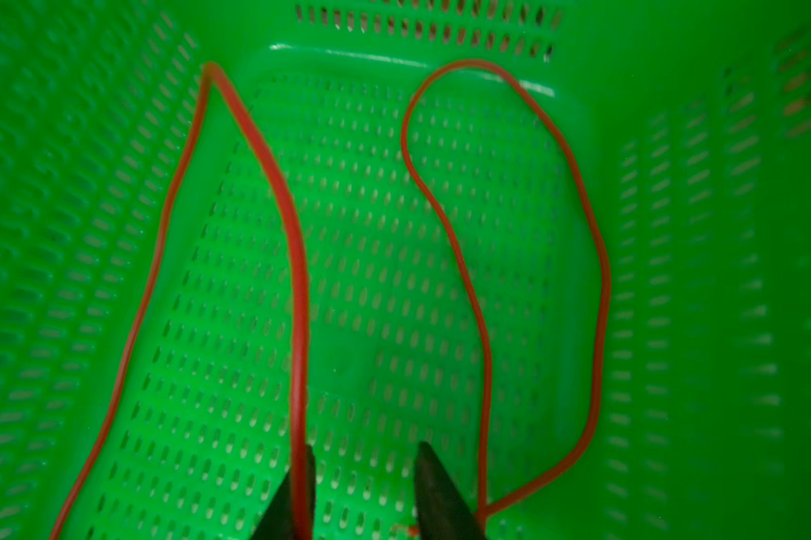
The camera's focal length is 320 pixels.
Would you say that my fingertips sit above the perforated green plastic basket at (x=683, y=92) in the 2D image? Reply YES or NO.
NO.

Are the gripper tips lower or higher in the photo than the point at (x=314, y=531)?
Higher.

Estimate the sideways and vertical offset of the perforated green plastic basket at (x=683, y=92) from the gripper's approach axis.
Right 4.7 inches / up 3.7 inches.

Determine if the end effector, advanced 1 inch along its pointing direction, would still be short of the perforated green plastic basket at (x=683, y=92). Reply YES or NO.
YES.

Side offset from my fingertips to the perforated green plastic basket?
Right 4.7 inches.

